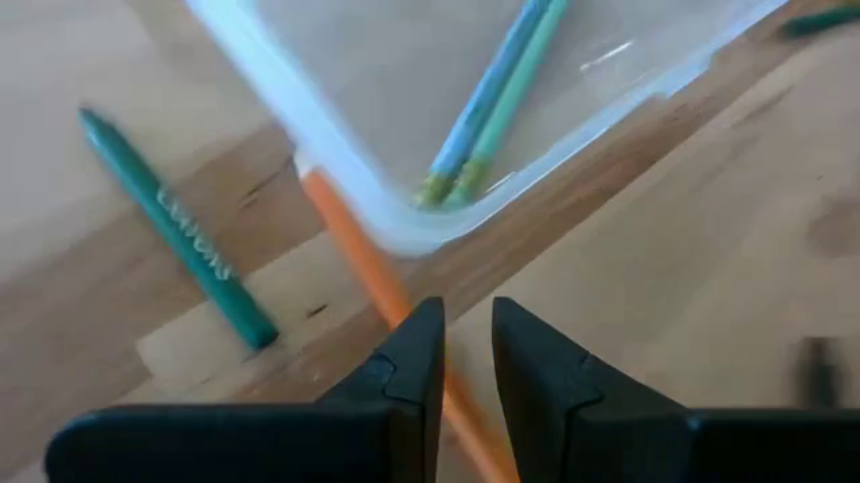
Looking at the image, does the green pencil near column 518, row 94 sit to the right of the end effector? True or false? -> True.
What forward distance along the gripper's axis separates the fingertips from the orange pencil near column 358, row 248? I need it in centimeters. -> About 2.3cm.
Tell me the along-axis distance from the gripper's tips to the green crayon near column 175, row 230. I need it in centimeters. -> About 1.6cm.
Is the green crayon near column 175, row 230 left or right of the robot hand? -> Left.
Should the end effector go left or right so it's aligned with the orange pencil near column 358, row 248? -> Left.
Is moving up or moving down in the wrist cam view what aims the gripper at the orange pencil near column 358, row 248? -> Up.
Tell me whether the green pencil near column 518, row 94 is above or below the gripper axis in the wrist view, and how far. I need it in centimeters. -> Up: 5.3cm.
